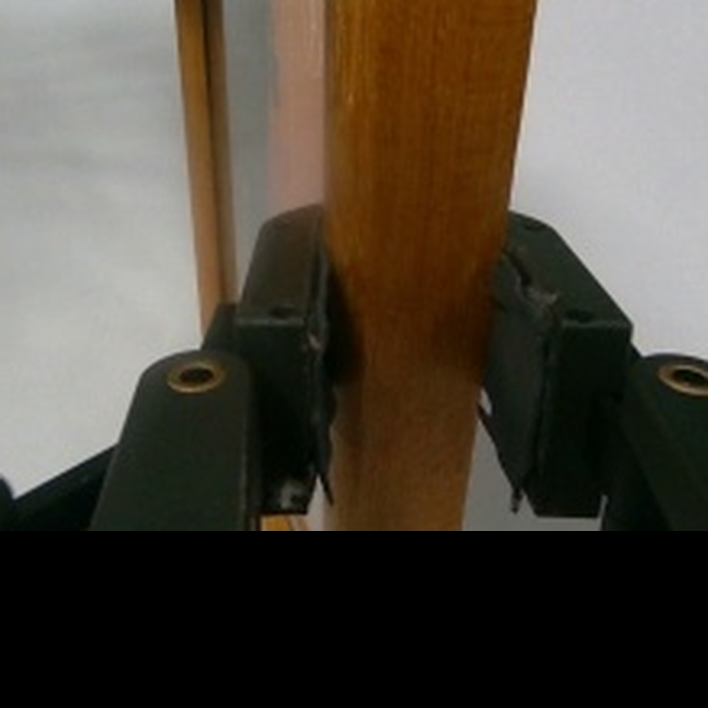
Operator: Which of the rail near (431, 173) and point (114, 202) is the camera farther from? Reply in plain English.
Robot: Point (114, 202) is further away.
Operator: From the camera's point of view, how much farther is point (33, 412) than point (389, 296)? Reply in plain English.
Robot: About 14.3 centimetres.
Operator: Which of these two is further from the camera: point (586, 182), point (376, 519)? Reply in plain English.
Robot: Point (586, 182) is further away.
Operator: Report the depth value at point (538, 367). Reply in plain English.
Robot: Somewhere near 7.5 centimetres.
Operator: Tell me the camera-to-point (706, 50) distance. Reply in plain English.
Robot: Its depth is about 35.5 centimetres.
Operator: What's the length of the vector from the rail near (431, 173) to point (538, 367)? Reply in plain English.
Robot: Roughly 2.3 centimetres in a straight line.
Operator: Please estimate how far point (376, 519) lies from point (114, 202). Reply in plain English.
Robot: Roughly 21.9 centimetres.
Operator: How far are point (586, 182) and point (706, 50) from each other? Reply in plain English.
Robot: Looks like 12.7 centimetres.
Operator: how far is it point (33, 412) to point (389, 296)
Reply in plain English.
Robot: They're about 18.3 centimetres apart.
